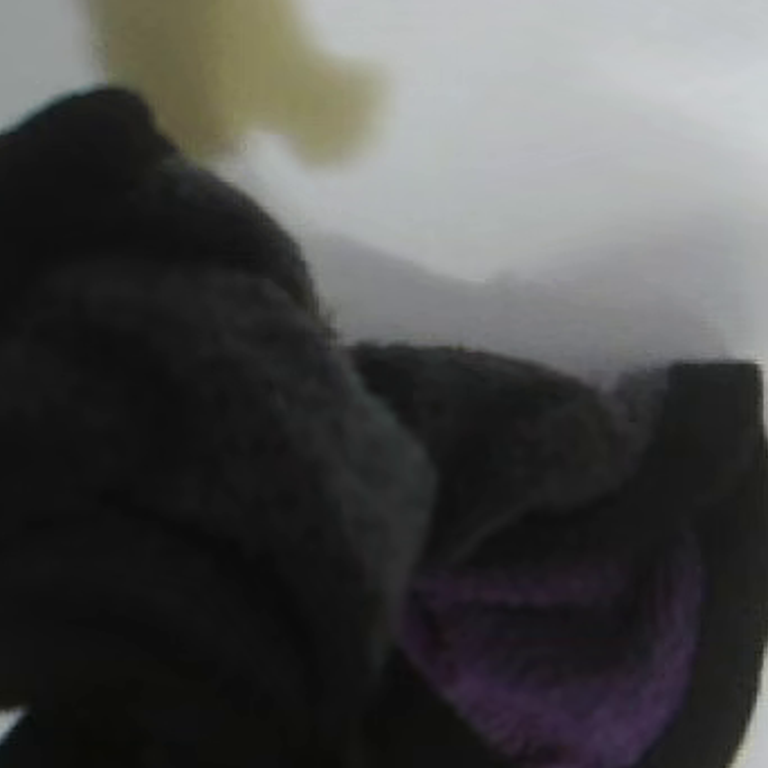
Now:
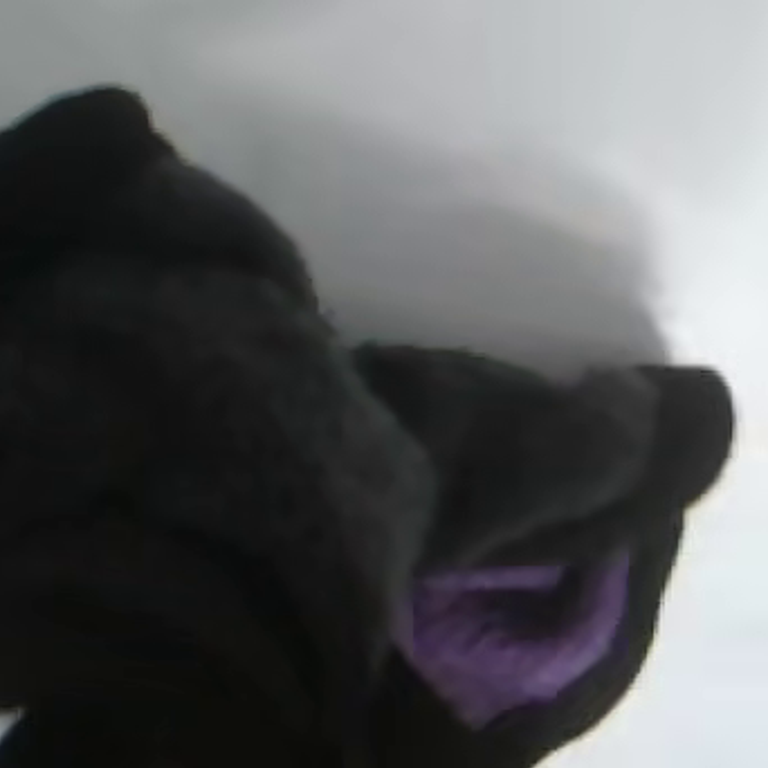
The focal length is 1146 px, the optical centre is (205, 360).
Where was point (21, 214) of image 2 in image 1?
moved
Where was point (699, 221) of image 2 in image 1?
out of view
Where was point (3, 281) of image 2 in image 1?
moved
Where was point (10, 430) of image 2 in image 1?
moved
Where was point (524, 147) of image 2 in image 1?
out of view
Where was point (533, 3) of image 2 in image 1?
out of view
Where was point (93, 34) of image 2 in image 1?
out of view
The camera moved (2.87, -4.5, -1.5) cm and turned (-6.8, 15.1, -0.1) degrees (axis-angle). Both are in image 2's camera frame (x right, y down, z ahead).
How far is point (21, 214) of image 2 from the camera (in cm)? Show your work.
Match in image 1: it moved, so can't triangulate
Estimated depth ≈ 9.3 cm
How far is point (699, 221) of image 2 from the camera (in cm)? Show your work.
Match in image 1: out of view, so can't triangulate
Estimated depth ≈ 13.4 cm
